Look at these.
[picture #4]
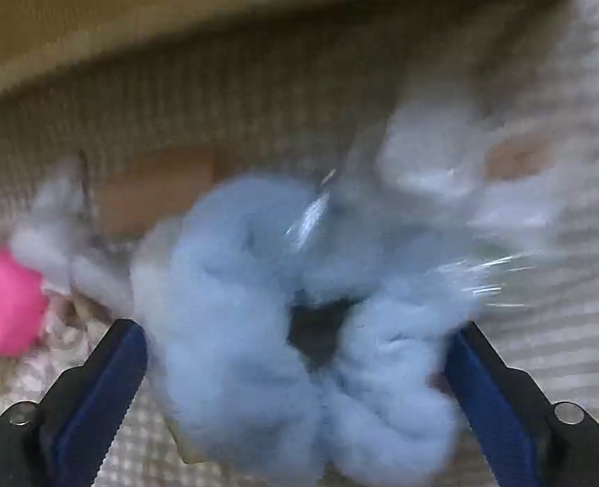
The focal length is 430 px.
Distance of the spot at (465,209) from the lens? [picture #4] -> approx. 8.8 centimeters
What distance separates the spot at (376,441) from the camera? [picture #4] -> approx. 9.4 centimeters
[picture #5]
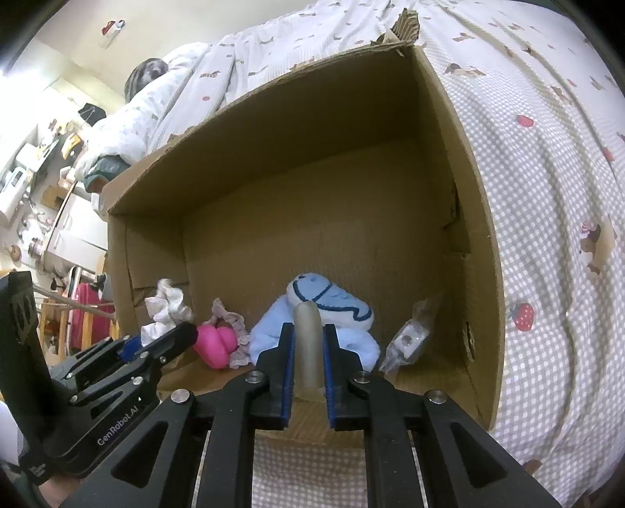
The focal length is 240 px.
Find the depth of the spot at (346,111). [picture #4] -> approx. 11.6 centimeters
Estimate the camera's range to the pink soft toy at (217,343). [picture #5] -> approx. 19.5 centimeters
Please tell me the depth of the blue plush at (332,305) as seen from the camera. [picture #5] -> approx. 15.7 centimeters
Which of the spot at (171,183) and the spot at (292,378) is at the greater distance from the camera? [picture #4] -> the spot at (171,183)
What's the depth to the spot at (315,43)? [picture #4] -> approx. 11.4 centimeters
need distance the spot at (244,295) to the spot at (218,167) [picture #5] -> approx. 12.2 centimeters
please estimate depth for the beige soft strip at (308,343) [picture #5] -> approx. 11.0 centimeters
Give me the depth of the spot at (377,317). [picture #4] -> approx. 9.5 centimeters
